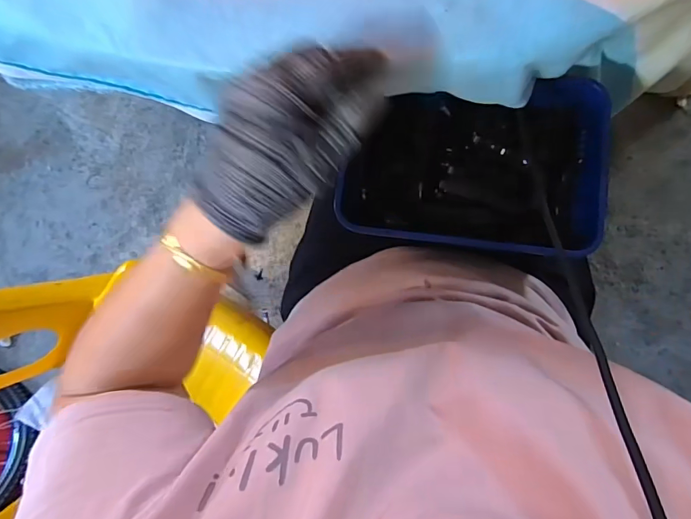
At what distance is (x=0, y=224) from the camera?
4.218 feet

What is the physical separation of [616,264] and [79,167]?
144.7 centimetres

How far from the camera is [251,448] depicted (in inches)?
8.86

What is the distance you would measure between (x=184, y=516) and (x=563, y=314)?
0.387 metres

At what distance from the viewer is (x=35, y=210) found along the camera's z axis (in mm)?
1270

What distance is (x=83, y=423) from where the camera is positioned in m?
0.273

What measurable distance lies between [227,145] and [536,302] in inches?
13.38

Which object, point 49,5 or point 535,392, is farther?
point 49,5

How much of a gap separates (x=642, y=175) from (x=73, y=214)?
1515 millimetres

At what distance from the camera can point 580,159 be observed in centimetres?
37.8

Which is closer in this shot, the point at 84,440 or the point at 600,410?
the point at 600,410

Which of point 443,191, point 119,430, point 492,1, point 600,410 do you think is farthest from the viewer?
point 443,191

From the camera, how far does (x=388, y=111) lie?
41.0cm

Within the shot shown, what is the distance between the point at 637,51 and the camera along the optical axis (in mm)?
360

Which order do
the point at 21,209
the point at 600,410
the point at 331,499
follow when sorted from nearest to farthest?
the point at 331,499 → the point at 600,410 → the point at 21,209

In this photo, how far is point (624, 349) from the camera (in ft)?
3.238

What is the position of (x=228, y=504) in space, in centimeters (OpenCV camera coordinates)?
(-5.0, 10.8, 19.8)

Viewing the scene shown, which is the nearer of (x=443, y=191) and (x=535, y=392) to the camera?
(x=535, y=392)

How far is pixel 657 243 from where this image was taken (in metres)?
0.949

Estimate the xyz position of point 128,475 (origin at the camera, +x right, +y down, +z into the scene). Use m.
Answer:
(-0.111, 0.112, 0.240)

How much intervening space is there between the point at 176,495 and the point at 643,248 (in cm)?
111.1

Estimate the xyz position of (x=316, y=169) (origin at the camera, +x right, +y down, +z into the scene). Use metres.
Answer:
(-0.014, -0.049, 0.224)

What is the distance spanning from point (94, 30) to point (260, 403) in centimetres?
26.7
